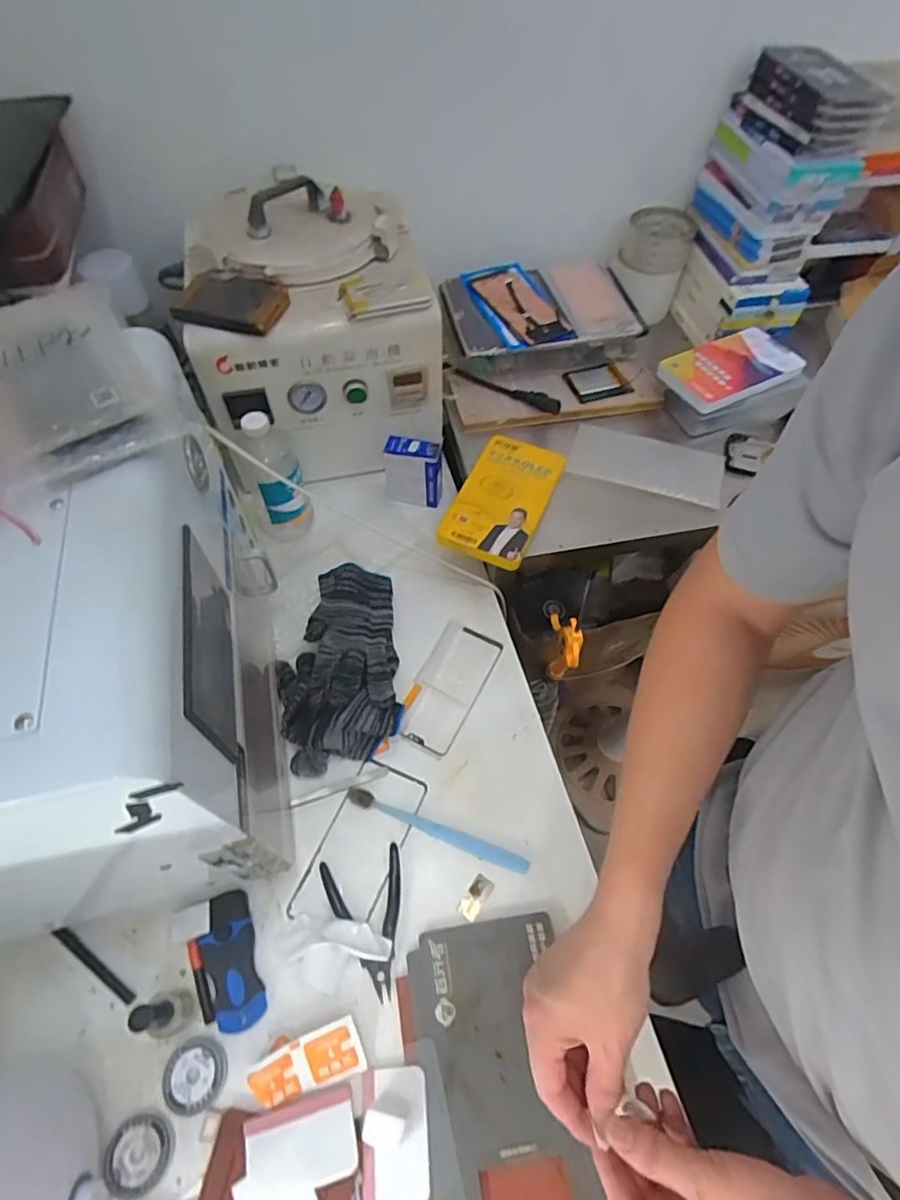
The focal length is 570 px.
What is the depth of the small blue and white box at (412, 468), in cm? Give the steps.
Opposite edges: (413, 438), (413, 505)
Physical span parallel to the image plane ≈ 8.9 cm
Span in pixels = 505 − 438 = 67 px
Distance = focal length × physical span / span in pixels = 570 × 8.9 / 67 = 75.7 cm
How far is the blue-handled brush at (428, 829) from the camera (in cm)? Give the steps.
Opposite edges: (347, 793), (529, 869)
Physical span parallel to the image plane ≈ 19.3 cm
Span in pixels = √((529 − 347)² + (869 − 793)²) = 197 px
Distance = focal length × physical span / span in pixels = 570 × 19.3 / 197 = 55.8 cm
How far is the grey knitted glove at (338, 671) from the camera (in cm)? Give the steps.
Opposite edges: (342, 564), (359, 762)
Physical span parallel to the image plane ≈ 21.9 cm
Span in pixels = √((359 − 342)² + (762 − 564)²) = 199 px
Distance = focal length × physical span / span in pixels = 570 × 21.9 / 199 = 62.7 cm
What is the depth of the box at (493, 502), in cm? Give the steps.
Opposite edges: (529, 443), (474, 558)
Physical span parallel to the image plane ≈ 15.9 cm
Span in pixels = √((529 − 474)² + (558 − 443)²) = 127 px
Distance = focal length × physical span / span in pixels = 570 × 15.9 / 127 = 71.4 cm
